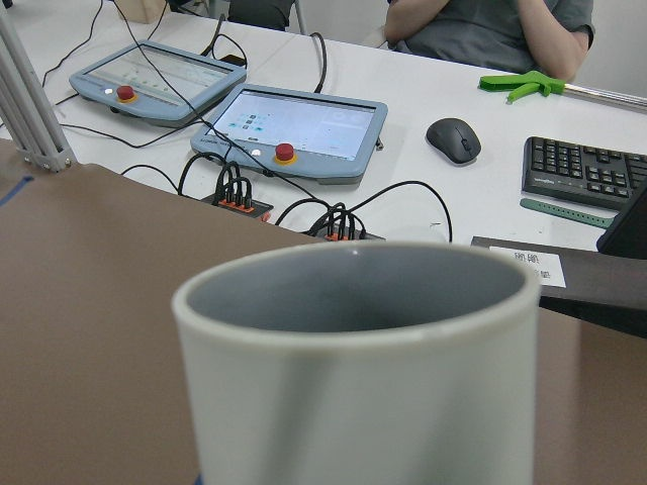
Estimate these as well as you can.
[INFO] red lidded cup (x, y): not in view
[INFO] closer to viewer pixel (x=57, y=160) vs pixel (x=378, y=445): pixel (x=378, y=445)
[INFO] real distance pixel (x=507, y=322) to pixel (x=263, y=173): 67.4cm
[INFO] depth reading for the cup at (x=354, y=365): 8.4cm
